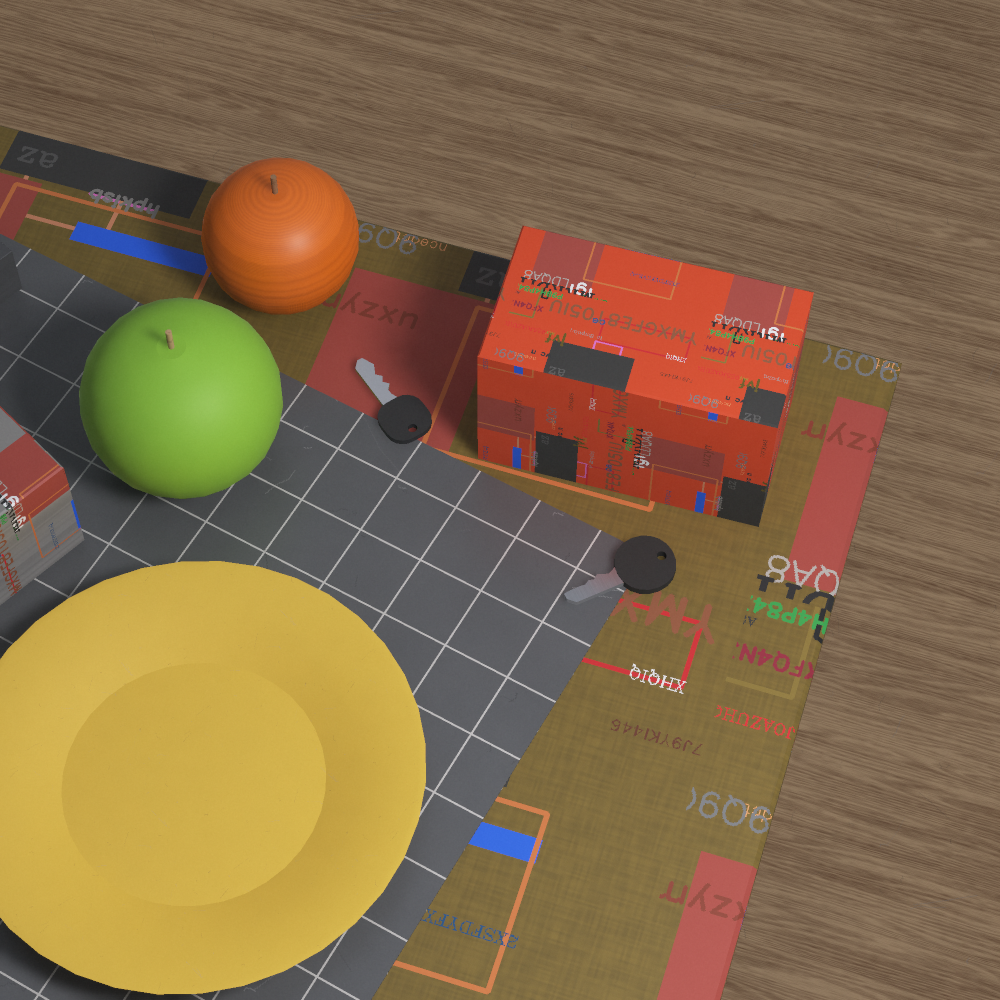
What's farther from the viewpoint: the key at <632, 570> or the spot at pixel <770, 967>?
spot at pixel <770, 967>
How far does the camera sit from the plate at <200, 777> (feet)?
3.1
What's the camera's distance to the box at <639, 374> (feet)?
3.1
